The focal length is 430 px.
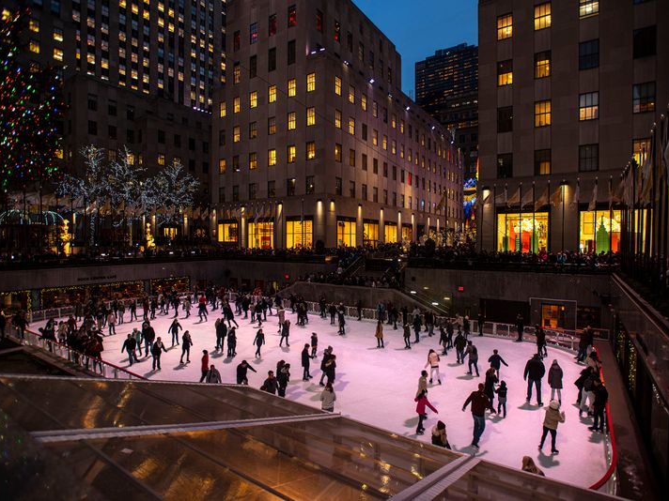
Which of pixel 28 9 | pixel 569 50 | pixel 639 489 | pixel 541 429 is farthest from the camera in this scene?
pixel 569 50

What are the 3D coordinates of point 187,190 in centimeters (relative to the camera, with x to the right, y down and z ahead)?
(-2327, -945, 6829)

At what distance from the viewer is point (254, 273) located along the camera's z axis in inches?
1671

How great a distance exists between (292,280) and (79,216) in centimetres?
3950

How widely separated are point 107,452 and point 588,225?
3650cm

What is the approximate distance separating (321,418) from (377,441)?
4.72 ft

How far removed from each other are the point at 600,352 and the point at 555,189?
1696 centimetres

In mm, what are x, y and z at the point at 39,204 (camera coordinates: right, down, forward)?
(-22309, -3454, 32892)

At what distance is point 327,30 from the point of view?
5015 centimetres

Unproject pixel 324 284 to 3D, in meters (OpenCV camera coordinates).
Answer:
(-0.74, 2.60, 32.43)

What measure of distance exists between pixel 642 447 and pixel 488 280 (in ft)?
57.4

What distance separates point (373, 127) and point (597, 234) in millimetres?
31290

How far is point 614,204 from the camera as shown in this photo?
3156 centimetres

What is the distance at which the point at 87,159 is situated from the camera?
5982 centimetres

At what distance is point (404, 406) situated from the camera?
1371 cm

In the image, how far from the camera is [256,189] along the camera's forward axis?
51.9m

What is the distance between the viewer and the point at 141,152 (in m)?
66.0

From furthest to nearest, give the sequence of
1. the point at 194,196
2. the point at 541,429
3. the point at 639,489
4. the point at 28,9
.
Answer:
the point at 194,196 → the point at 28,9 → the point at 541,429 → the point at 639,489

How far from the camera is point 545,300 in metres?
26.2

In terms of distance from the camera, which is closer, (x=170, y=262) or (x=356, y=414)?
(x=356, y=414)

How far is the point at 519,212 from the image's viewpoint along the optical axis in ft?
116

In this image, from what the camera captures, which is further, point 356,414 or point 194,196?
point 194,196

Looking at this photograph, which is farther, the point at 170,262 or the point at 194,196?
the point at 194,196
